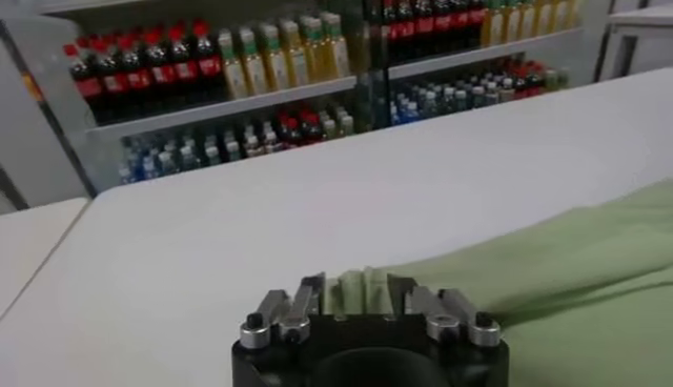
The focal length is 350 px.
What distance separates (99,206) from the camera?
1.522 ft

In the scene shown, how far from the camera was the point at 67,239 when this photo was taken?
40.6cm

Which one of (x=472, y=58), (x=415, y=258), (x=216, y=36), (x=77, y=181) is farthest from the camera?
(x=77, y=181)

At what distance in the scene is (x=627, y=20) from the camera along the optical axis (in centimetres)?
118.1

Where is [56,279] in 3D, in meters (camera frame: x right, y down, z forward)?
(-0.283, 0.081, 0.347)

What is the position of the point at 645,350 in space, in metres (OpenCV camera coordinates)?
(0.194, 0.095, 0.217)

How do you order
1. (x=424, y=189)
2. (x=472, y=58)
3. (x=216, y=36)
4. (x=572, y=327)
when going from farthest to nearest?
(x=472, y=58) → (x=216, y=36) → (x=424, y=189) → (x=572, y=327)

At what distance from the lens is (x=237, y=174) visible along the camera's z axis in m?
0.497

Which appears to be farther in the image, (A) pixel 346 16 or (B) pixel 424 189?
(A) pixel 346 16

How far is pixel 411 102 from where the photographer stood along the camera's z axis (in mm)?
1331

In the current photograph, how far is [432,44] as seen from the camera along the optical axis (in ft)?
4.135

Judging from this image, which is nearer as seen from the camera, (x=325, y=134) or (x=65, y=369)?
(x=65, y=369)

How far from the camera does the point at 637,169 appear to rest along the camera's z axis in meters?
0.387

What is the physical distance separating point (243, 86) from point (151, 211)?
2.614 feet

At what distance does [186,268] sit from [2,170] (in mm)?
1855

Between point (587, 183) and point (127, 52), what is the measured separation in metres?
1.166

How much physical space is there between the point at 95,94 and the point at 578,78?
1835 mm

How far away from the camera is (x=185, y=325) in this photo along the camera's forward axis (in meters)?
0.279

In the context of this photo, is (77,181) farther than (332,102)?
Yes

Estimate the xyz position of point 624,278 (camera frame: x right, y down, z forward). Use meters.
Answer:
(0.217, 0.060, 0.259)

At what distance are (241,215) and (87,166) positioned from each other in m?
0.926

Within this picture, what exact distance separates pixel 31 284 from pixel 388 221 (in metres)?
0.365

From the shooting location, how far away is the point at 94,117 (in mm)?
1071
